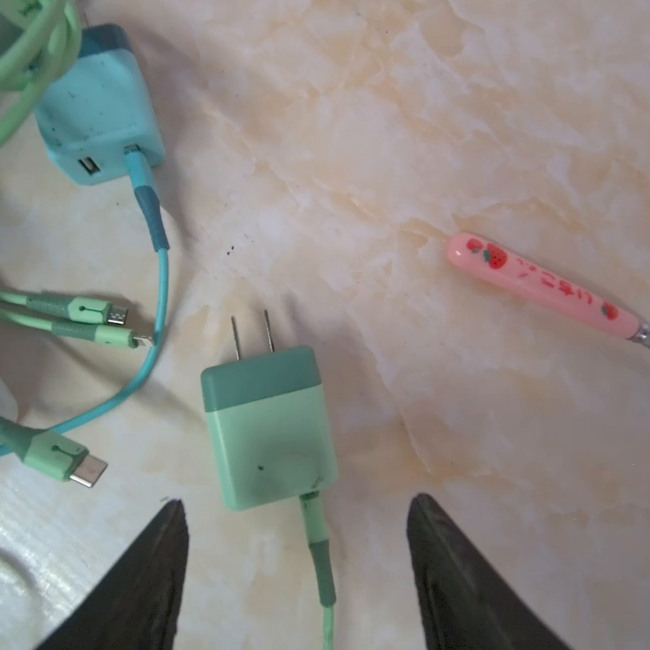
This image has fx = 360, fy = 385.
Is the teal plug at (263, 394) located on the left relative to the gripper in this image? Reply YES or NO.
YES
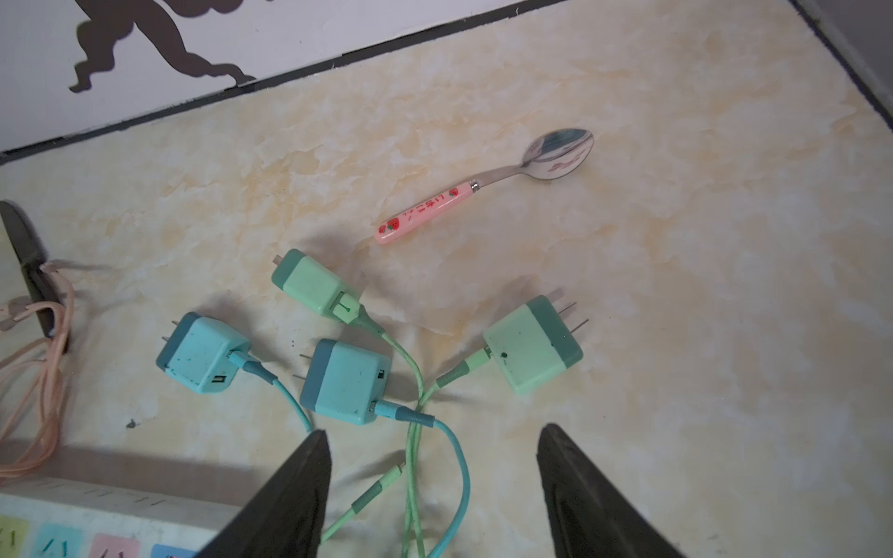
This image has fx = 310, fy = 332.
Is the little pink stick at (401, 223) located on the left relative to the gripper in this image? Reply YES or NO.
YES
